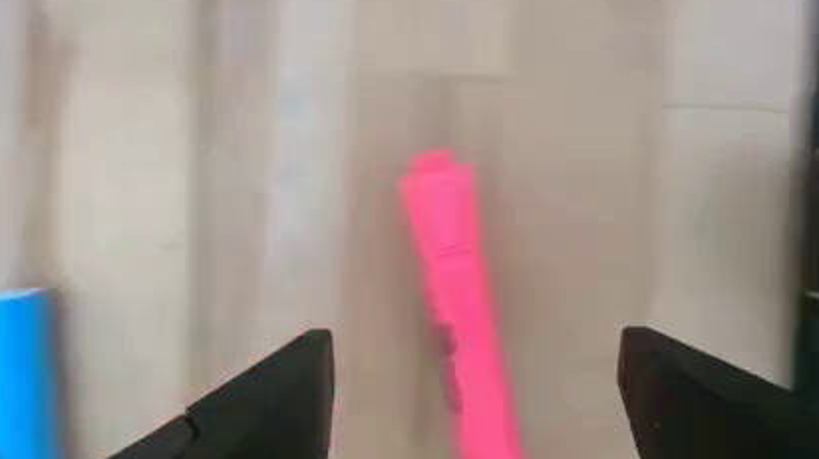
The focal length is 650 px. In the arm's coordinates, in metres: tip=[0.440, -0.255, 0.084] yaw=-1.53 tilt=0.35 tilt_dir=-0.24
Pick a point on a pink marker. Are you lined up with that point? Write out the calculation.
Pink marker: at (466, 362)
Where the gripper would land: (419, 297)
Offset right in the picture ≈ 0.013 m
Offset up in the picture ≈ -0.019 m
Picture right, in the arm's axes = (cos(yaw), sin(yaw)) = (cos(-1.53), sin(-1.53)) = (0.041, -0.999)
Picture up, in the arm's axes = (-sin(yaw), cos(yaw)) = (0.999, 0.041)
Move = offset right × picture right + offset up × picture up = 0.013 × (0.041, -0.999) + (-0.019) × (0.999, 0.041) = (-0.018, -0.014) m
Goal = tip + move = (0.440, -0.255) + (-0.018, -0.014) = (0.422, -0.269) m
Distance to move = √((-0.018)² + (-0.014)²) = 0.023 m
Lined up (within 0.02 m)? 0.023 ≥ 0.02, so no
